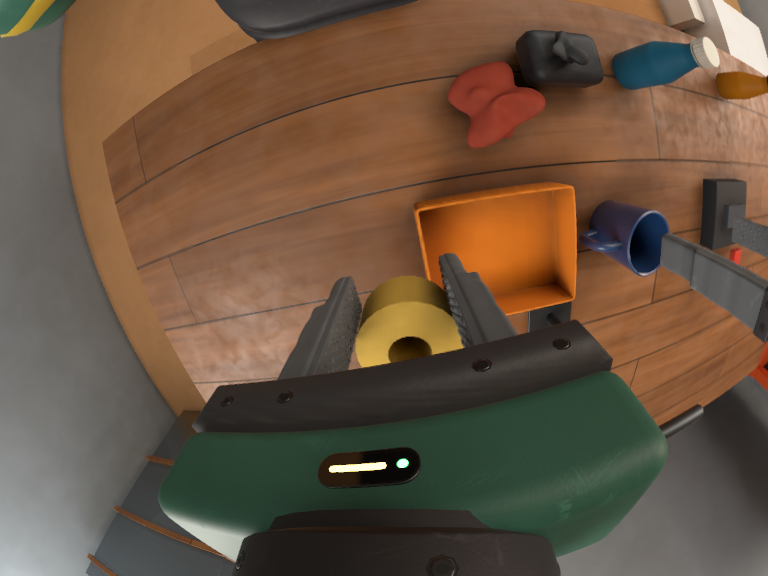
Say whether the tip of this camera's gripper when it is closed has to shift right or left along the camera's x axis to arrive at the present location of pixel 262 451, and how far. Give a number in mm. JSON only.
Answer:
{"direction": "left", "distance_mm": 36}

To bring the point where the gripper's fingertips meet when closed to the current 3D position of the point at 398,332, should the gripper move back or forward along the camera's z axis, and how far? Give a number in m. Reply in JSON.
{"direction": "back", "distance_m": 0.031}

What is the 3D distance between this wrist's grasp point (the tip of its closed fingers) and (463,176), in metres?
0.20

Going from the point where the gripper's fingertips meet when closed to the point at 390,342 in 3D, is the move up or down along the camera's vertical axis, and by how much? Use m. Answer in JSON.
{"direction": "down", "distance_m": 0.032}

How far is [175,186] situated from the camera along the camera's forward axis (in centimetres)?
33.5

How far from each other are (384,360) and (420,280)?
5.2 centimetres

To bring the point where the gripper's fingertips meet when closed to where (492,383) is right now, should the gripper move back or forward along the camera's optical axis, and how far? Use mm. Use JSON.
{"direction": "back", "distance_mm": 126}

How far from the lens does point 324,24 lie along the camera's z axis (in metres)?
0.25

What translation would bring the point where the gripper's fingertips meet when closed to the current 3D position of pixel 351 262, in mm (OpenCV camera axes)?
(-50, -29, 185)

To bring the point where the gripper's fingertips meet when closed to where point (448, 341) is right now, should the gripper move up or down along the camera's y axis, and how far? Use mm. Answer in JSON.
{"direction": "down", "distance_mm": 32}

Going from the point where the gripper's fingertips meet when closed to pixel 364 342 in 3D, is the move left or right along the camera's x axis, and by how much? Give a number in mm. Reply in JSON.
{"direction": "left", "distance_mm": 20}

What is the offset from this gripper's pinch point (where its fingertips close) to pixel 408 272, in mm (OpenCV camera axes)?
(21, -16, 187)

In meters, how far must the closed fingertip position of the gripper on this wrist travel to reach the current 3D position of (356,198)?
0.19

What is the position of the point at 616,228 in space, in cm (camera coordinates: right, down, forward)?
(27.0, -6.9, 27.1)

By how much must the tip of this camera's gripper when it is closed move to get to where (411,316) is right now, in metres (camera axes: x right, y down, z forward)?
(0.005, 0.017, -0.034)

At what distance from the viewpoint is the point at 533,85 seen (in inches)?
10.16

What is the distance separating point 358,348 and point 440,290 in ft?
0.20

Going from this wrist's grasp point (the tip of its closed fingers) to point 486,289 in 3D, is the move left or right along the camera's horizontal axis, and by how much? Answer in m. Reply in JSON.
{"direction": "right", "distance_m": 0.034}

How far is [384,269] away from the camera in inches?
14.66

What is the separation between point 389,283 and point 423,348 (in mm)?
44
